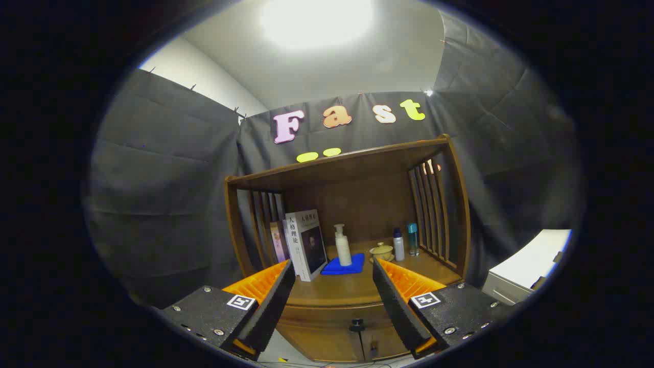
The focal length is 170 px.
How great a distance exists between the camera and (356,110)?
125.5cm

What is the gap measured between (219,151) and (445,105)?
1.83 meters

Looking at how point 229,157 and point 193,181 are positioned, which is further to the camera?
point 229,157

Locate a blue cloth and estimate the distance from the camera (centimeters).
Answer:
[344,266], 51.9 centimeters

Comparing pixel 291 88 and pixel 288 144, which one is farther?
pixel 291 88

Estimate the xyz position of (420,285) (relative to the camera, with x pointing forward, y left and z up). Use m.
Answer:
(0.082, -0.059, -0.073)

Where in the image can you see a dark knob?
[357, 324]

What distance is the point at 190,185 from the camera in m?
0.70

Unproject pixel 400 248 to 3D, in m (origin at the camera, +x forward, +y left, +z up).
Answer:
(0.487, -0.225, -0.216)

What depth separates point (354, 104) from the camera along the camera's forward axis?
1273 millimetres

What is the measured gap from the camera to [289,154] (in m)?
1.23

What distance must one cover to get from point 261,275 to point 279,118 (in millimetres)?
1484

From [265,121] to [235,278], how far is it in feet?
4.67

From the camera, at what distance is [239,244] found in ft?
1.12

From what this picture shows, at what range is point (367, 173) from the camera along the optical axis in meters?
0.53

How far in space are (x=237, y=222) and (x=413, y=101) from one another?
165.7cm

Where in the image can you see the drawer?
(328, 317)

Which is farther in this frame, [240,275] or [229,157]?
[229,157]

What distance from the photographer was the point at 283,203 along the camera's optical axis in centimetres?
67.8

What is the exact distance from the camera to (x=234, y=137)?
3.843 feet

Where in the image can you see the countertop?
[347, 286]

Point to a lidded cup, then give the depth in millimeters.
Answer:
(381, 251), 502 millimeters

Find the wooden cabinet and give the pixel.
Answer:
(352, 245)
